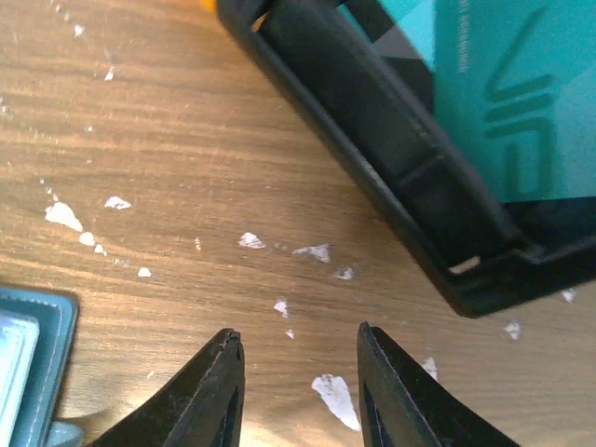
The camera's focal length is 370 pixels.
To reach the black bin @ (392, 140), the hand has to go right.
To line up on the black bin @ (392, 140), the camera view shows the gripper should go up.
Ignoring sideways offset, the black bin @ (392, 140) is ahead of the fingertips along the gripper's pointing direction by 2.7 centimeters.
